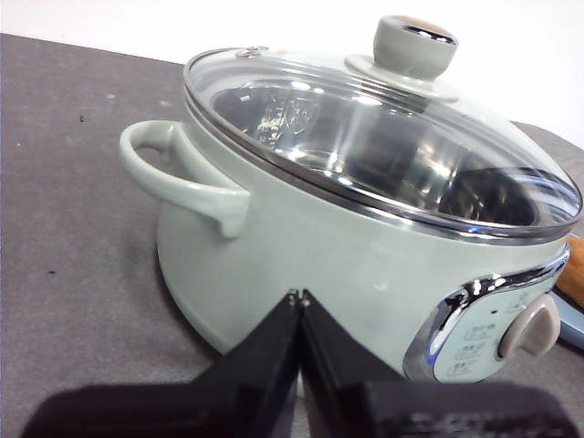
Is it more than 2 inches from the camera to point [261, 359]? Answer in JSON. -> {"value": true}
Quick check: how far is point [55, 176] from point [518, 267] in inches? A rough figure will do. Answer in JSON. -> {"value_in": 14}
Check which of point [557, 155] and point [55, 176] is farther from the camera. Answer in JSON. -> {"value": "point [557, 155]"}
Does the gap between the lens and point [518, 267] exceed 15 inches? Answer in JSON. -> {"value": false}
Estimate how far from the lens point [72, 61] is. Answer in inches. A rough figure will do. Answer in JSON. -> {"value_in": 23}
For my depth test, please say which of point [162, 104] and point [499, 245] is the farther object. Answer in JSON. -> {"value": "point [162, 104]"}
Measure the straight-line distance from point [261, 359] to point [72, 61]. Answer in inches. A rough figure will do. Answer in JSON. -> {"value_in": 25}
